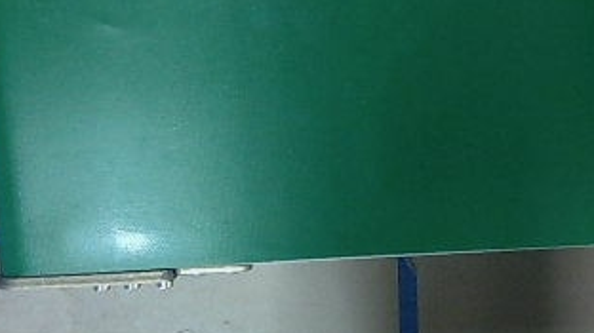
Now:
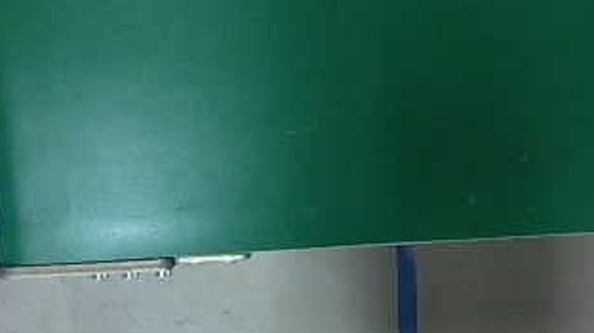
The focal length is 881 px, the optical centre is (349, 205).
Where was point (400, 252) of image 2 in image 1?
[401, 264]
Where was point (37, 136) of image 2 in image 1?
[39, 147]
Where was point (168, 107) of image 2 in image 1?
[170, 119]
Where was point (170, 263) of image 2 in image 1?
[172, 274]
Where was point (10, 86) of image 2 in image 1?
[12, 98]
